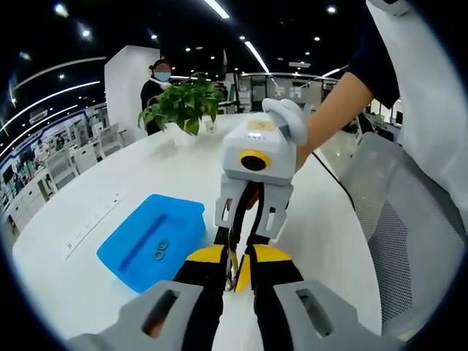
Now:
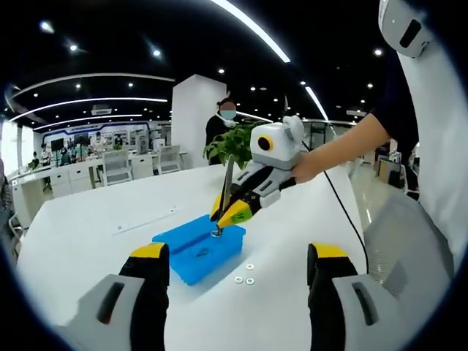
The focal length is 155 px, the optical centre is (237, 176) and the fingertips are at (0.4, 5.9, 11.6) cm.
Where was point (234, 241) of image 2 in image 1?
[193, 222]
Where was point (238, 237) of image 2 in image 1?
[197, 215]
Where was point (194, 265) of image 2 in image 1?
[153, 269]
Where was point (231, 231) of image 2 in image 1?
[186, 209]
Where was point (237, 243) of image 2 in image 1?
[197, 224]
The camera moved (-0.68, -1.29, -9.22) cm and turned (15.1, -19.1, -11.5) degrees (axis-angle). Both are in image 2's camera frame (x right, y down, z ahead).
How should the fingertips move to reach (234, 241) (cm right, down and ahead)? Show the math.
Same point in image 1: (193, 222)
Lens distortion: too large to triangulate
Estimated depth ≈ 29.1 cm
Right of the camera ≈ -0.5 cm
Down from the camera ≈ 13.1 cm
Offset = (right, down, depth) - fingertips = (-0.5, 13.1, 29.1) - (0.4, 5.9, 11.6) = (-0.9, 7.2, 17.5) cm
Would closing now pinch that exact spot? no
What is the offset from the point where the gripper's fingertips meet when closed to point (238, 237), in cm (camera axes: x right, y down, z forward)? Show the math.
Same point in image 1: (197, 215)
Lens distortion: too large to triangulate
Estimated depth ≈ 29.9 cm
Right of the camera ≈ 0.3 cm
Down from the camera ≈ 12.4 cm
Offset = (right, down, depth) - fingertips = (0.3, 12.4, 29.9) - (0.4, 5.9, 11.6) = (-0.1, 6.5, 18.3) cm
Would closing now pinch that exact spot? no
